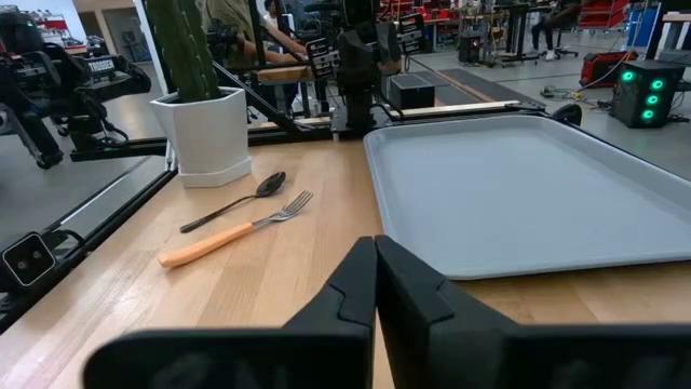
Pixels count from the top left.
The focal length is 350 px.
Q: If an object sitting exactly at the photo's centre swapped places with the tray at (512, 198), which way would the tray at (512, 198) move, right or left?
A: Left.
Q: In a left-right mirrored copy of this photo, which side shows the orange-handled fork at (174, 258), right or left?
A: Right.
